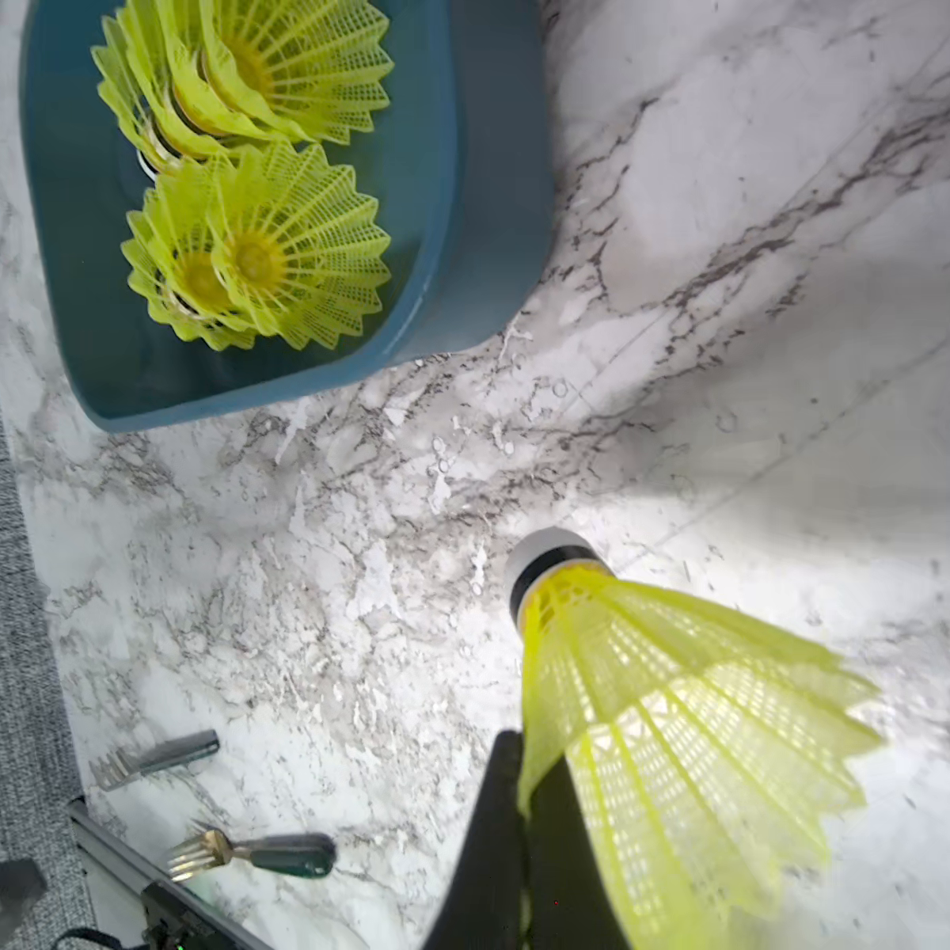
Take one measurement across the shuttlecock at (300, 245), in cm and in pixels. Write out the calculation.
Physical span ≈ 6.5 cm
Edges: (213, 247), (388, 244)
Apparent span = sqrt((388 - 213)^2 + (247 - 244)^2) = 175 px
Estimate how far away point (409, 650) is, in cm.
23.9
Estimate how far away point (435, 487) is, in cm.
21.8
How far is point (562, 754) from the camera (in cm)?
8.5
